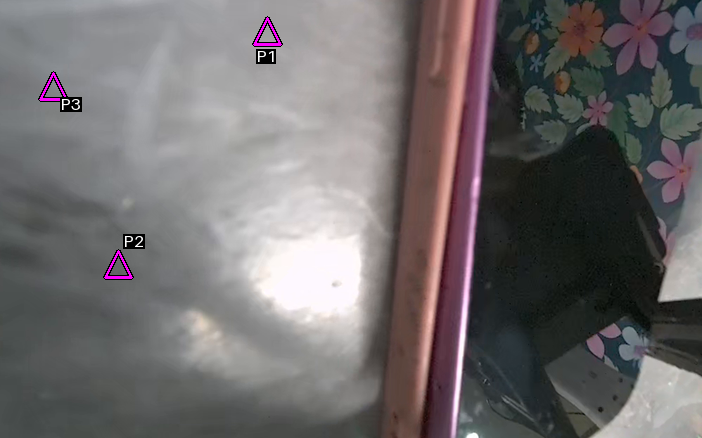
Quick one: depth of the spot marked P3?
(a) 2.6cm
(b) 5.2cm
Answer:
(b)
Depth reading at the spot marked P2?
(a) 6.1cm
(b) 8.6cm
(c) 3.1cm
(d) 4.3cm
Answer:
(a)
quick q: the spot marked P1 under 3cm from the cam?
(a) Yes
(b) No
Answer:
(b)
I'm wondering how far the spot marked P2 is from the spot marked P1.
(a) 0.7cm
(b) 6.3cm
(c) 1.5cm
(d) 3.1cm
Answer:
(d)
